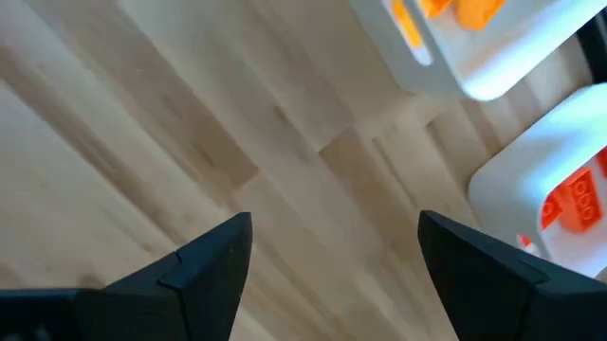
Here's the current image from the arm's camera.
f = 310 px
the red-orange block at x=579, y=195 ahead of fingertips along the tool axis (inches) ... 7
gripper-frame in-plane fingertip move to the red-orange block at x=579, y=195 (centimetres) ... 26 to the right and 7 down
